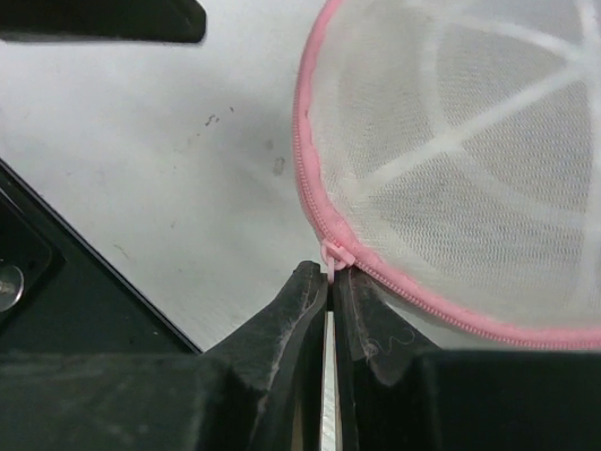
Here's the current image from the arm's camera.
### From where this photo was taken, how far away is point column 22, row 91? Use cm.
Roughly 38.8 cm.

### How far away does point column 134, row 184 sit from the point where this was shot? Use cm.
That's 32.6 cm.

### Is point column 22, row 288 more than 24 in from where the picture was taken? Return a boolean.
false

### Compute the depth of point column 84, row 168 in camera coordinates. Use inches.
Looks like 13.5 in.

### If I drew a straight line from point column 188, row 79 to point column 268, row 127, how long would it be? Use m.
Best guess: 0.076 m.

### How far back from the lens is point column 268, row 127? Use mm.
Somewhere near 307 mm.

